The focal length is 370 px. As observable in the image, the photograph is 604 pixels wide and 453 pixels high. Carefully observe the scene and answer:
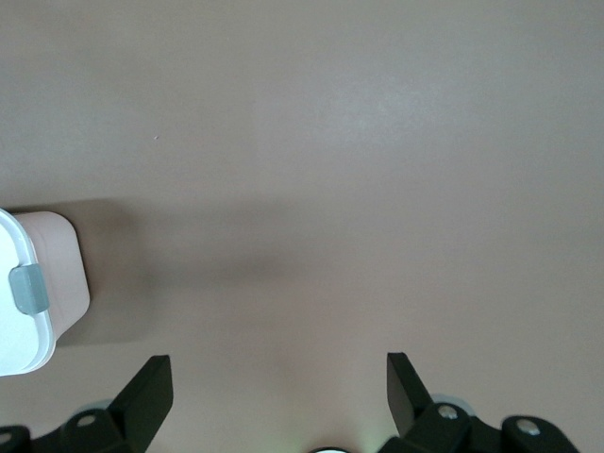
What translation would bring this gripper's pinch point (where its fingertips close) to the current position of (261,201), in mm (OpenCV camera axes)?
(-58, -103, 431)

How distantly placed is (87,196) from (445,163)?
0.586 m

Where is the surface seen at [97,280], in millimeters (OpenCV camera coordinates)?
(-361, 92, 633)

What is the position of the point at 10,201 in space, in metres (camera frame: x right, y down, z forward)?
(-0.492, -0.044, 0.606)

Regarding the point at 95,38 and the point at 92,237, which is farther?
the point at 92,237

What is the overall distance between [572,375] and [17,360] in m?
0.886

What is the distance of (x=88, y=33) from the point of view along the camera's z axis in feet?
1.796

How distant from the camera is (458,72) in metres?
0.543

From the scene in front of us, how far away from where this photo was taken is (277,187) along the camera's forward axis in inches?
23.18

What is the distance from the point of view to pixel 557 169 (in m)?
0.568

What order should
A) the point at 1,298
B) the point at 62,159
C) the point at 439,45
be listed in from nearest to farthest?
1. the point at 1,298
2. the point at 439,45
3. the point at 62,159

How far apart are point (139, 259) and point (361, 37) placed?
0.505 metres

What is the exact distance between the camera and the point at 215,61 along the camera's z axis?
0.551m

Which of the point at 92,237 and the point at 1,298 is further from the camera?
the point at 92,237

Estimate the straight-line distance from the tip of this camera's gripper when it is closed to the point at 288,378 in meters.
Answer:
0.545

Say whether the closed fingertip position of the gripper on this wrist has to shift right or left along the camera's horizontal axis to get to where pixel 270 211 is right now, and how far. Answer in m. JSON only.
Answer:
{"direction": "left", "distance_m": 0.045}

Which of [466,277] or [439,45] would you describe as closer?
[439,45]

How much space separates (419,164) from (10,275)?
1.944ft

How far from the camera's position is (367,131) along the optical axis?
1.857 ft

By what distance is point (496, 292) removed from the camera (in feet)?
2.017

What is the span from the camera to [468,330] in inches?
24.89

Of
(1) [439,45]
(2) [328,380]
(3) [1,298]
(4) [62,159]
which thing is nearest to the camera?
(3) [1,298]

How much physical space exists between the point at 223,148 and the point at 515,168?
1.517 ft

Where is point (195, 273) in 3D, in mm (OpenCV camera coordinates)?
(-186, 77, 625)

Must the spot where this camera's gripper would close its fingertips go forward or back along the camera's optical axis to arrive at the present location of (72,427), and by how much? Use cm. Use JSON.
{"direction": "back", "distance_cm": 6.3}

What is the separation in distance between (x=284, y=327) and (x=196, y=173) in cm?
30.3

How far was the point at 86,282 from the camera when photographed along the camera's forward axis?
61.6 centimetres
